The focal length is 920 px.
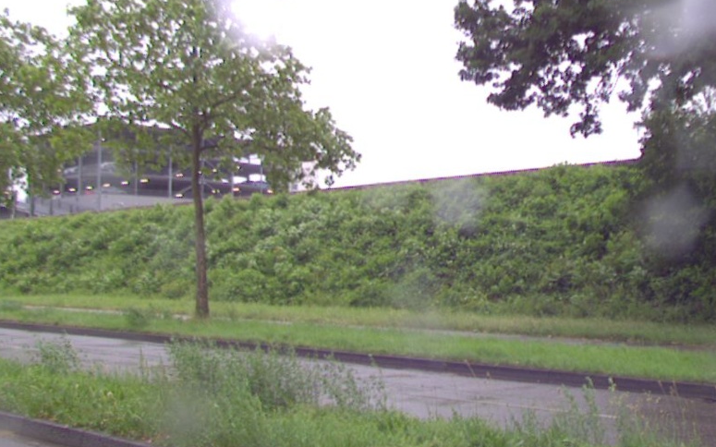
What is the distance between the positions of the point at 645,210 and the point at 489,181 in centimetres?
1677

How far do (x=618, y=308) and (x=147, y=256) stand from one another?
102ft

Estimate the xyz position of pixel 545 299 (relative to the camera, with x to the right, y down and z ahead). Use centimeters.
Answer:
(610, 240, 2939)

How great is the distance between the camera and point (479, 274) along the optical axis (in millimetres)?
32381

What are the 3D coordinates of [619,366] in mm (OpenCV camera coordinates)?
(3967, 2096, 13650)

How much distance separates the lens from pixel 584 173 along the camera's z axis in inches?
1438

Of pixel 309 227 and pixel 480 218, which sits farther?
pixel 309 227

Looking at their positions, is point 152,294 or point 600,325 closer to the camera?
point 600,325

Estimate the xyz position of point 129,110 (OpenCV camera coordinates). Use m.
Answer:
(-5.91, -2.86, 24.64)

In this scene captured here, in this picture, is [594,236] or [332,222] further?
[332,222]

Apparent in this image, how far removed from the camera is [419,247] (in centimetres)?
3599

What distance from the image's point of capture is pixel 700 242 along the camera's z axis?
23.7m

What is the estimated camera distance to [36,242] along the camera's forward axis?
210 ft

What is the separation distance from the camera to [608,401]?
37.2 feet

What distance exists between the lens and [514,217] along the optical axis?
35437 mm

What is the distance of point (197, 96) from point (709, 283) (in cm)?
1548

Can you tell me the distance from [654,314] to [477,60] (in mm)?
8711

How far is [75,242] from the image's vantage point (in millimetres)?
60329

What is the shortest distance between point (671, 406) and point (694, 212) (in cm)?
1440

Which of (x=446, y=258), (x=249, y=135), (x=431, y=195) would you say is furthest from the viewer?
(x=431, y=195)

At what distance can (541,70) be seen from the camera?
2568cm

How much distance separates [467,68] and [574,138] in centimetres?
366

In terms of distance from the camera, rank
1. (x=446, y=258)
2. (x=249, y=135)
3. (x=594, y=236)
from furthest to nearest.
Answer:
(x=446, y=258)
(x=594, y=236)
(x=249, y=135)
